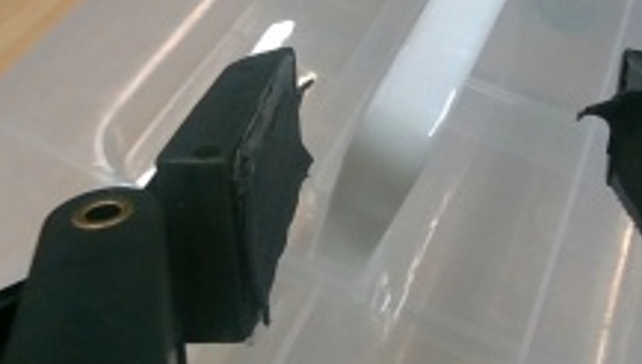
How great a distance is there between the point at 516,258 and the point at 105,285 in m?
0.260

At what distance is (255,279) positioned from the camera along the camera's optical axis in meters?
0.087

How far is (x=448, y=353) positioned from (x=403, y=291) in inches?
1.31

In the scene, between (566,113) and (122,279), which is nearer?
(122,279)

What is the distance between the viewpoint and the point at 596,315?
0.933 ft

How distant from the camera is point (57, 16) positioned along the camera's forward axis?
0.414 m

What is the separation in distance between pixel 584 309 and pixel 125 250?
0.858 ft

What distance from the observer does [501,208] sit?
30.9cm

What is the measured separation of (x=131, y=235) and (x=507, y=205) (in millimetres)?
261

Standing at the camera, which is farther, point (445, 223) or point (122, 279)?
point (445, 223)

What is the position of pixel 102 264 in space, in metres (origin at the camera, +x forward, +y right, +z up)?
(0.070, -0.022, -0.008)

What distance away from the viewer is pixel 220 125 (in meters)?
0.089

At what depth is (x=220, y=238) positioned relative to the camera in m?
0.084

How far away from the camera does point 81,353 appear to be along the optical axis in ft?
0.193

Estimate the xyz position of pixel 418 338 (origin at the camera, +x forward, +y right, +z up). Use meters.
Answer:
(0.289, 0.044, -0.069)

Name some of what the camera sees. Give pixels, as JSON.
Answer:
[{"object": "handle", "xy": [480, 7]}]

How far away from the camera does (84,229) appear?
0.076 metres
